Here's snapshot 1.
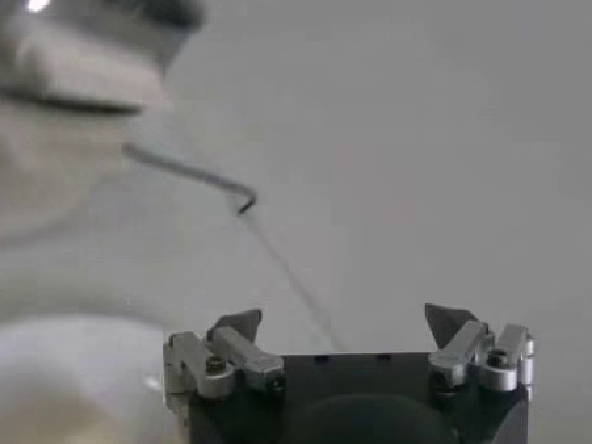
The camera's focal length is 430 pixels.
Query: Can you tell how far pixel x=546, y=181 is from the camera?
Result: About 17.0 in.
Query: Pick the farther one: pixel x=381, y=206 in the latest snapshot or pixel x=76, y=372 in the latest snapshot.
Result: Pixel x=381, y=206 in the latest snapshot.
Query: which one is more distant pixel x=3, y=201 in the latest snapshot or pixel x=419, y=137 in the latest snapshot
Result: Pixel x=419, y=137 in the latest snapshot.
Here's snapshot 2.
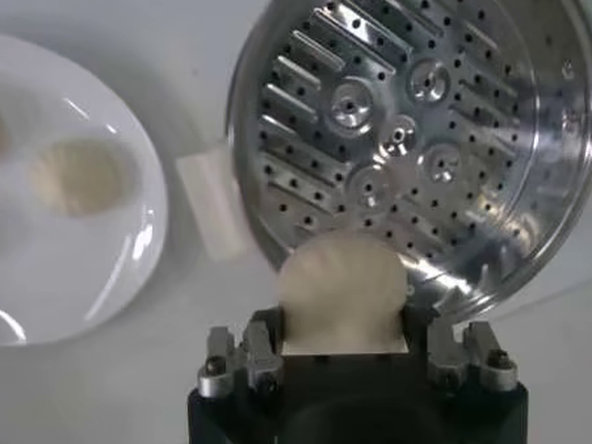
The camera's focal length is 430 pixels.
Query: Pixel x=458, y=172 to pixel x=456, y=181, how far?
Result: About 0.3 in.
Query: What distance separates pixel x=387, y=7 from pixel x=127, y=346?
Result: About 18.7 in.
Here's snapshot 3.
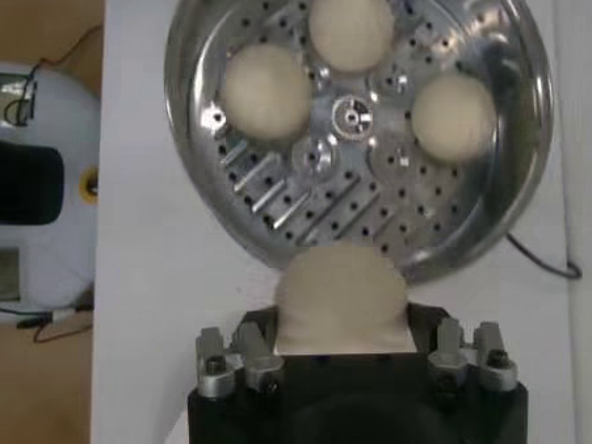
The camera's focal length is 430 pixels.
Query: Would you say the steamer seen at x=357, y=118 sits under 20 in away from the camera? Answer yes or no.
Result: Yes.
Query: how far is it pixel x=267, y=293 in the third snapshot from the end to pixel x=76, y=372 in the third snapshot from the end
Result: About 10.6 in.
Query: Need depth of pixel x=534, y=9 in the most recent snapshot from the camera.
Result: About 22.7 in.
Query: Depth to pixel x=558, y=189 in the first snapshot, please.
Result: About 16.9 in.
